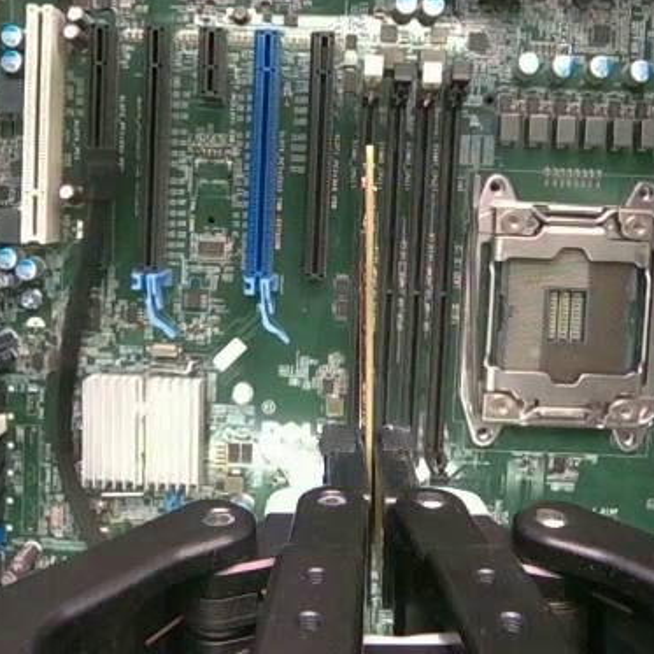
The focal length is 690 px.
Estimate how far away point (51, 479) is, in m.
0.266
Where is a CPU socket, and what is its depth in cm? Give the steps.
Position in the image: (565, 277)
Edges: (560, 427), (566, 206)
Size in pixels = √((566 - 560)² + (427 - 206)²) = 221 px
Physical size ≈ 8.3 cm
Distance from the camera = focal length × physical size / size in pixels = 690 × 8.3 / 221 = 25.9 cm
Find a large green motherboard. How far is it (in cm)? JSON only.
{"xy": [584, 137], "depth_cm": 25.4}
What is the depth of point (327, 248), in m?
0.260
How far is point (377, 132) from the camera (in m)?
0.256
